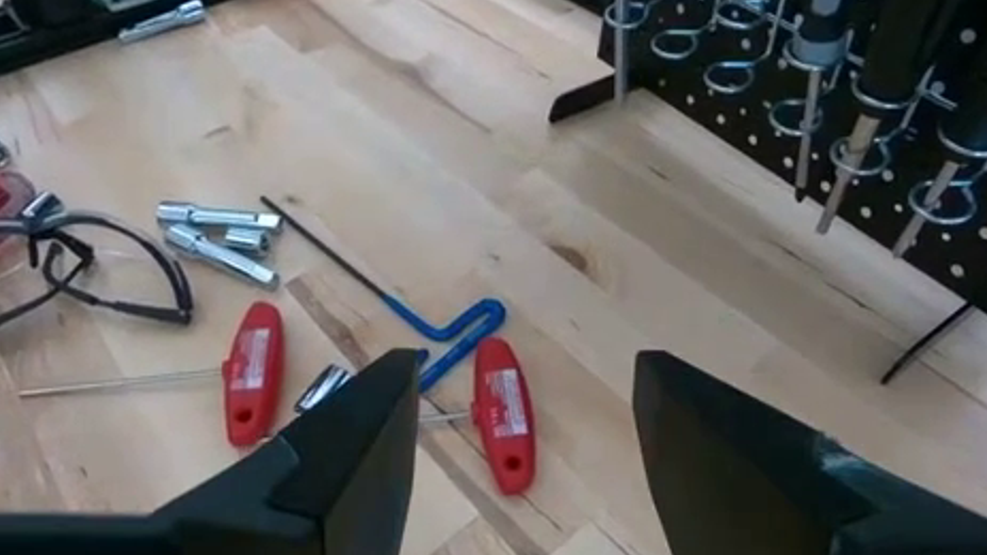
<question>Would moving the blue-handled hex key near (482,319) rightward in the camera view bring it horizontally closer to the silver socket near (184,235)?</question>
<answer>no</answer>
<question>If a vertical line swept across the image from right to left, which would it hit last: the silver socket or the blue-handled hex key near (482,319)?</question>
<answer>the silver socket</answer>
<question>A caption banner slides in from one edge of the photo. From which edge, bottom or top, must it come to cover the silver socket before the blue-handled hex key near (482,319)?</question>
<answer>top</answer>
